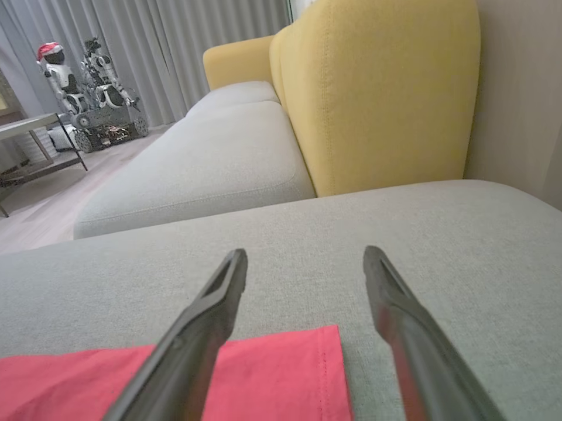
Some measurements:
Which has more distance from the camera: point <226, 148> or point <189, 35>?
point <189, 35>
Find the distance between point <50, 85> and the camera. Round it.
3.4 metres
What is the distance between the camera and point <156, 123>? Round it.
3.7 metres
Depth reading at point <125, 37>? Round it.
3.3 metres
